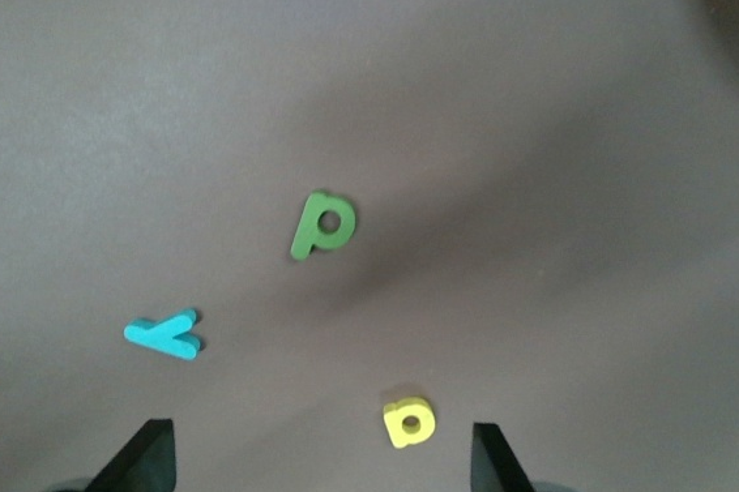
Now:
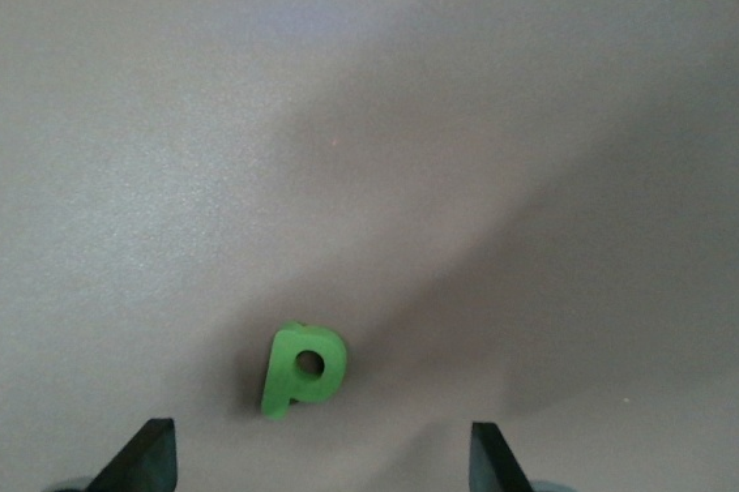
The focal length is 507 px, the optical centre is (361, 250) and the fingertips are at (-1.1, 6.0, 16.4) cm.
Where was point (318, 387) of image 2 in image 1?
[334, 239]
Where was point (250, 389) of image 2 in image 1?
[281, 238]
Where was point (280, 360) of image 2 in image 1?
[308, 217]
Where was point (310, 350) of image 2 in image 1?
[331, 210]
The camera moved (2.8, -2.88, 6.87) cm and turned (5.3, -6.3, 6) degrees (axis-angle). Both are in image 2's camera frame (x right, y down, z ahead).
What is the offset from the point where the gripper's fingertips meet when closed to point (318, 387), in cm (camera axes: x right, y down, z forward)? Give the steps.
Match in image 1: (334, 239)
Lens distortion: small
Corrected for the turn = (334, 239) rotated by (-5.3, 6.3, -6) degrees = (391, 286)
Parallax in y = 286 - 387 = -101 px
Pixels from centre = 286 - 250 = 36 px
Depth = (focal length × move down - pixels from centre × move ahead) / parallax = (507 × (-2.88) - 36 × 6.87) / (-101) = (-1460.16 - 247.32) / (-101) = -1707.48 / (-101) = 16.9 cm
Right of the camera = (x - centre x) × depth / focal length = (318 - 361) × 16.9 / 507 = -1.4 cm
Down from the camera = (y - centre y) × depth / focal length = (387 - 250) × 16.9 / 507 = 4.6 cm
From the fingertips = (right, down, depth) - fingertips = (-1.4, 4.6, 16.9) - (-1.1, 6.0, 16.4) = (-0.3, -1.4, 0.5) cm
Would the fingertips close on that exact spot? maybe
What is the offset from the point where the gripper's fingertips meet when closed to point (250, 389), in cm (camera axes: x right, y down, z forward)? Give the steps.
Match in image 1: (281, 238)
Lens distortion: small
Corrected for the turn = (281, 238) rotated by (-5.3, 6.3, -6) degrees = (339, 290)
Parallax in y = 290 - 389 = -99 px
Pixels from centre = 290 - 250 = 40 px
Depth = (focal length × move down - pixels from centre × move ahead) / parallax = (507 × (-2.88) - 40 × 6.87) / (-99) = (-1460.16 - 274.8) / (-99) = -1734.96 / (-99) = 17.5 cm
Right of the camera = (x - centre x) × depth / focal length = (250 - 361) × 17.5 / 507 = -3.8 cm
Down from the camera = (y - centre y) × depth / focal length = (389 - 250) × 17.5 / 507 = 4.8 cm
From the fingertips = (right, down, depth) - fingertips = (-3.8, 4.8, 17.5) - (-1.1, 6.0, 16.4) = (-2.7, -1.2, 1.1) cm
Would the fingertips close on that exact spot? maybe
